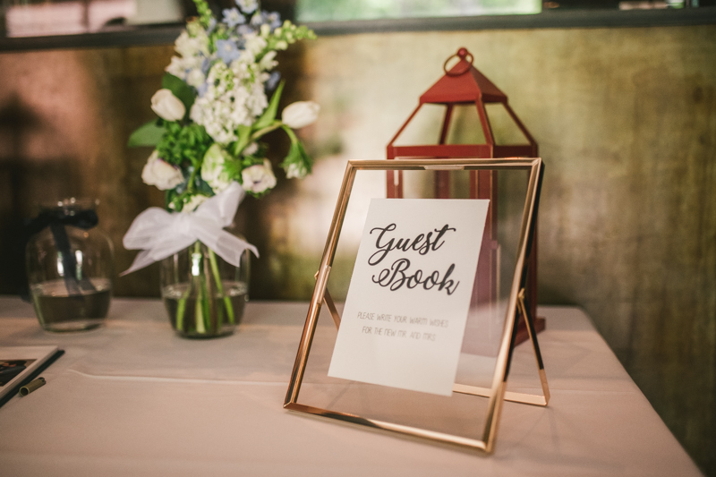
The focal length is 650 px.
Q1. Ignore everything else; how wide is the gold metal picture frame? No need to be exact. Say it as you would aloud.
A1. twenty centimetres

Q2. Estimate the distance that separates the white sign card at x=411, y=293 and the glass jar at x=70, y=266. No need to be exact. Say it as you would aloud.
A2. forty-nine centimetres

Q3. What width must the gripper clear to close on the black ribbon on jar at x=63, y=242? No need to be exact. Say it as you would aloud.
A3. nine centimetres

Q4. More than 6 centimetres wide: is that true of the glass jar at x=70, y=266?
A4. yes

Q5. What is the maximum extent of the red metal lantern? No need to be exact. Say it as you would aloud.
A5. thirty-two centimetres

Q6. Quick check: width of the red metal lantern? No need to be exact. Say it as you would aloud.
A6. seventeen centimetres

